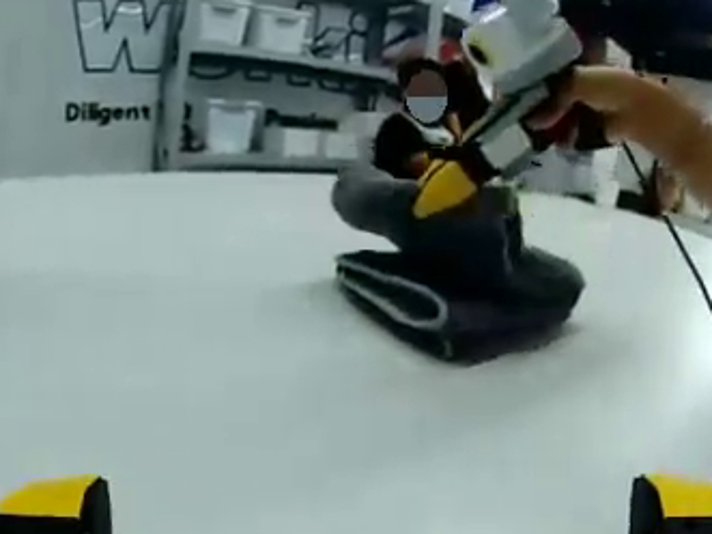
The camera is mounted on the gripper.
Q1. Which sits in front relative to the camera, the lettered wall @ (134, 37) or the white table @ (166, 392)?
A1. the white table

Q2. How far does the dark grey fluffy towel @ (457, 296) lie from the point of view of this shot (centimetres)?
A2. around 31.0 cm

Q3. Is the spot at (119, 149) out past 110 cm from the camera?
A3. yes

Q4. Where along the depth axis is the spot at (155, 492), counting from the camera (centimetres)?
A4. around 15.3 cm

